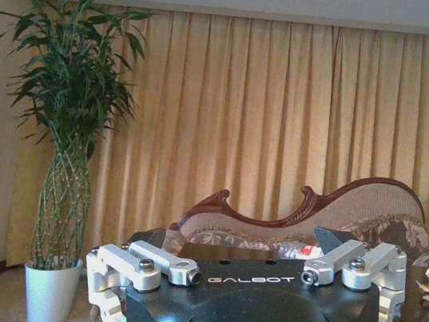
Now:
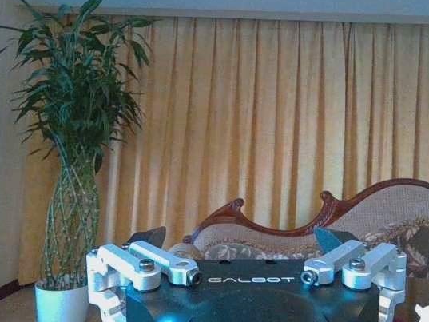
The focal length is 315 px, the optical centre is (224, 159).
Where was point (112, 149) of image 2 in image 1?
[104, 137]
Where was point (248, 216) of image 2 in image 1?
[233, 206]
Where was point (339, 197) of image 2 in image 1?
[320, 193]
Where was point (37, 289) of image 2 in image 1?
[28, 268]
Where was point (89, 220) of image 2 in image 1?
[80, 204]
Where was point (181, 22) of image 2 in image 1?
[177, 17]
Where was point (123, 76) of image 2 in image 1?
[118, 67]
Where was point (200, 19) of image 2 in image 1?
[196, 15]
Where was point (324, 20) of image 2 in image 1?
[316, 23]
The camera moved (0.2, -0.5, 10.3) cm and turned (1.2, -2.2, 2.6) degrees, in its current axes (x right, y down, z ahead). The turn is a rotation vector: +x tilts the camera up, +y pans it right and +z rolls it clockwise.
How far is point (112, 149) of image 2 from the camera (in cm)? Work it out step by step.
In image 1: (104, 137)
Lens distortion: small
Without the rotation = (104, 137) rotated by (-1.2, 2.2, -2.6) degrees = (117, 149)
Parallax in x = 117 - 112 = 5 px, too small to triangulate
Estimated depth ≈ 256.4 cm
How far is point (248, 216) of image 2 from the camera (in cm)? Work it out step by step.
In image 1: (233, 206)
Lens distortion: small
Without the rotation = (233, 206) rotated by (-1.2, 2.2, -2.6) degrees = (247, 212)
Parallax in y = 212 - 216 = -4 px, too small to triangulate
Estimated depth ≈ 253.2 cm
